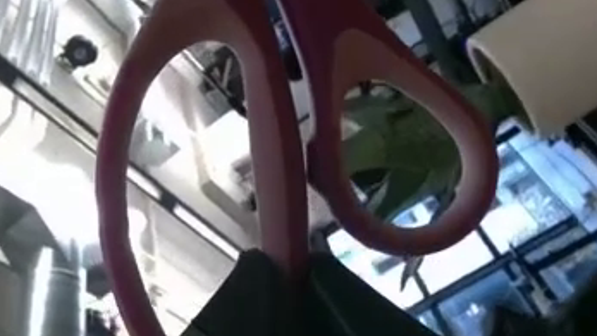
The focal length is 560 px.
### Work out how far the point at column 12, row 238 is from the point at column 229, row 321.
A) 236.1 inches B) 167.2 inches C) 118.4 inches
C

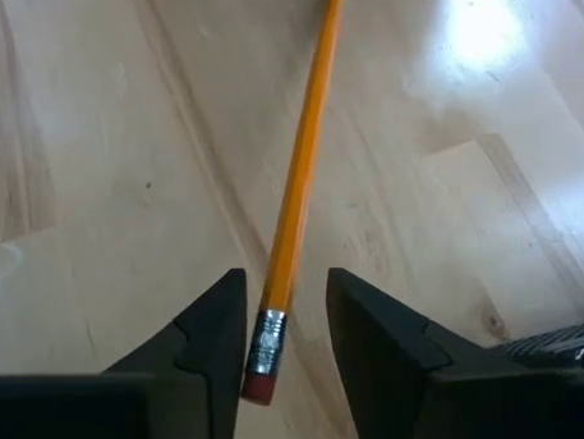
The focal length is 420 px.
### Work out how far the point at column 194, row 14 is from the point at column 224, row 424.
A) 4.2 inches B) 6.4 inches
B

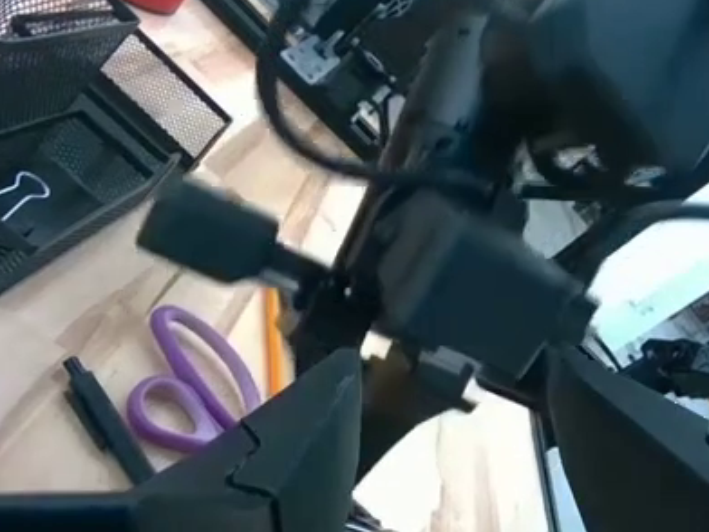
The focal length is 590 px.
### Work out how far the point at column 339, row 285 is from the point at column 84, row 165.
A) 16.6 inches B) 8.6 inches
B

